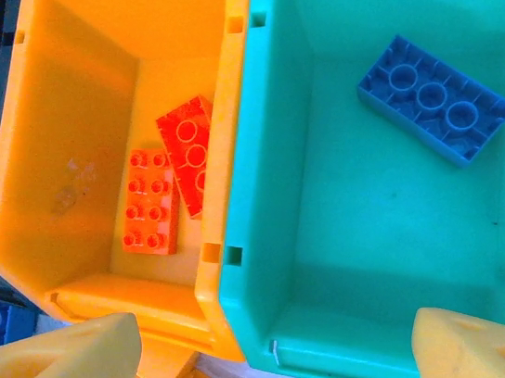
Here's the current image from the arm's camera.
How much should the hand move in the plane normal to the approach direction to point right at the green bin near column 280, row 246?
The alignment correction needed for the green bin near column 280, row 246 in the tool frame is 0.1 inches to the right and 0.9 inches down.
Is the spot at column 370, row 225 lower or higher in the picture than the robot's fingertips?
In the picture, the spot at column 370, row 225 appears higher than the robot's fingertips.
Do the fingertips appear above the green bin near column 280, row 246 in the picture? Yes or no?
No.
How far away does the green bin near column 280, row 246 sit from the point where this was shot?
It's about 6.6 inches away.
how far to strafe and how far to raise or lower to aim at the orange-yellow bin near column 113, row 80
Go 3.9 inches to the left and 1.5 inches up.
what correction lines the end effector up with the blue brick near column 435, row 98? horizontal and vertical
3.0 inches to the right and 1.5 inches up in the tool frame.
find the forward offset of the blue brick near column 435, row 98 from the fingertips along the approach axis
Around 4.1 inches to go.
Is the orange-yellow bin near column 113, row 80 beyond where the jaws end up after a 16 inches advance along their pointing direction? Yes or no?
no
